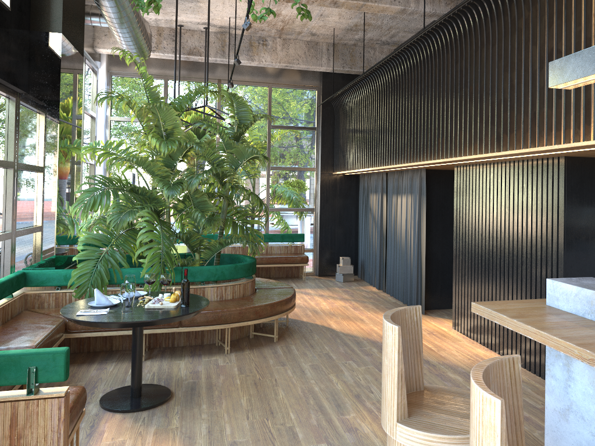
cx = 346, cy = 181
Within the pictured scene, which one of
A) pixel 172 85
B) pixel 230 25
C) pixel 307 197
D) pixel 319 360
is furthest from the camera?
pixel 307 197

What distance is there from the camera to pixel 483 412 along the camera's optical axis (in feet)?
4.87

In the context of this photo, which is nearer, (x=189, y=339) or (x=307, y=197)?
(x=189, y=339)

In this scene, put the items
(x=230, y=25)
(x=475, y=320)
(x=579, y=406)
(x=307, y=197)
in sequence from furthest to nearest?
(x=307, y=197) → (x=230, y=25) → (x=475, y=320) → (x=579, y=406)

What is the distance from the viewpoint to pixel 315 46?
9.53m

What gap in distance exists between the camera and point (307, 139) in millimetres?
10357

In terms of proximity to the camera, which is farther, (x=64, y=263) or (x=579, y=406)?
(x=64, y=263)

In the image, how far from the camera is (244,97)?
10.0 metres

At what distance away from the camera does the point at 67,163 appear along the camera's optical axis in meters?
5.67

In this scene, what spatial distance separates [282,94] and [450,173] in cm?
419

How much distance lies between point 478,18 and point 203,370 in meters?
4.20

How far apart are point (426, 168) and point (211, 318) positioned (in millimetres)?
3477

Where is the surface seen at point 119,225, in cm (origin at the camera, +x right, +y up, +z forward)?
(-235, -45, 535)

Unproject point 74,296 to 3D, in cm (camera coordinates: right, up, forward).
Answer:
(-266, -112, 504)

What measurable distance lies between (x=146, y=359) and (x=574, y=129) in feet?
14.4

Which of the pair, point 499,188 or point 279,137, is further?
point 279,137

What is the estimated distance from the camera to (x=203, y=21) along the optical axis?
8477mm

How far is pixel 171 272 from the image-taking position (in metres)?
5.49

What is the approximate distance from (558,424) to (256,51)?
7.87 m

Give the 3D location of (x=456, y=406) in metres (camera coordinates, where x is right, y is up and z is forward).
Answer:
(0.50, -1.02, 2.34)

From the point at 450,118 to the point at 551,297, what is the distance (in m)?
2.89

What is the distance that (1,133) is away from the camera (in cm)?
497

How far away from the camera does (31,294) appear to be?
202 inches
